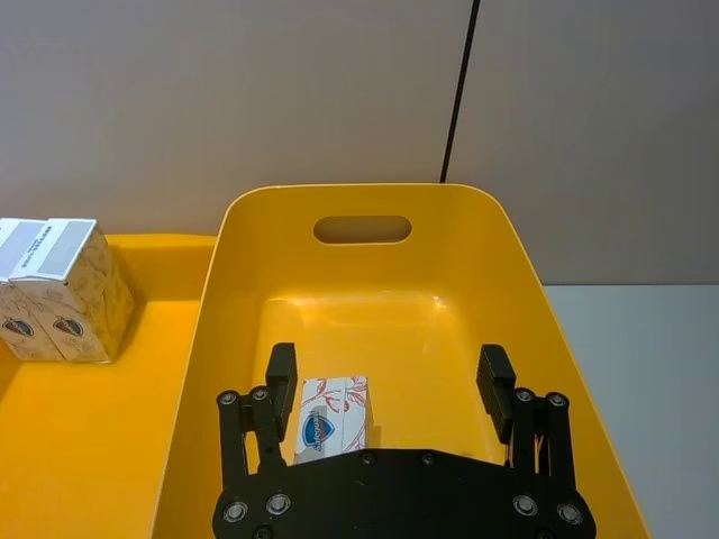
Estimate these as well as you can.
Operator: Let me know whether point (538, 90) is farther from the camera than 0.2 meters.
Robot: Yes.
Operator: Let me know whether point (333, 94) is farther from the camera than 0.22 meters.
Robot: Yes.
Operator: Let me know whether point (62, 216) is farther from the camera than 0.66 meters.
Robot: No.
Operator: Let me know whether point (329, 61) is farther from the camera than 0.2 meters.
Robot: Yes.
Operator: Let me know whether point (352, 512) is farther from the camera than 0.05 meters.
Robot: Yes.
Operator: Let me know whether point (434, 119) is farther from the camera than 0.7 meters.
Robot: No.
